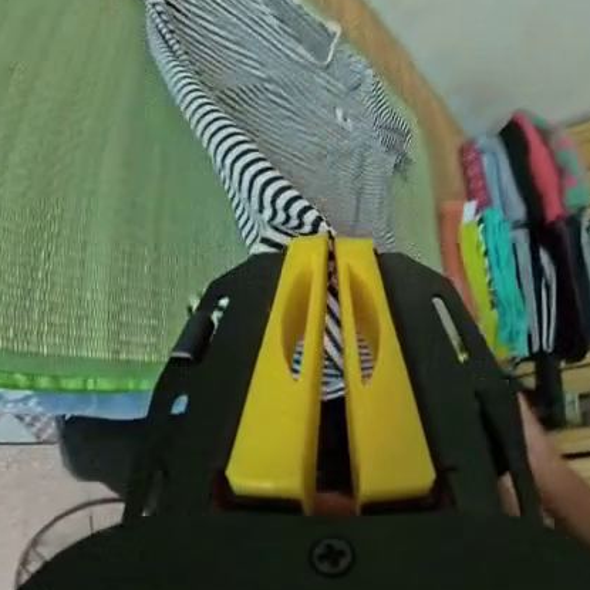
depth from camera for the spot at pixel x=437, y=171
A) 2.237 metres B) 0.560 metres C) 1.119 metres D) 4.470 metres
C
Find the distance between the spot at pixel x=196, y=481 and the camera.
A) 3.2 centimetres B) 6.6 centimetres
B
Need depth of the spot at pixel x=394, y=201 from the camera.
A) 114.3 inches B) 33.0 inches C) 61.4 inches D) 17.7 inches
B
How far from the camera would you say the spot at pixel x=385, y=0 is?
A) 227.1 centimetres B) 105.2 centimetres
B
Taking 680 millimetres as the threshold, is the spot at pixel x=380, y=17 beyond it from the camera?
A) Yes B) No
A
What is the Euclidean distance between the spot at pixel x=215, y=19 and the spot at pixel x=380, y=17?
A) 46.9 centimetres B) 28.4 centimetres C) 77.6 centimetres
C
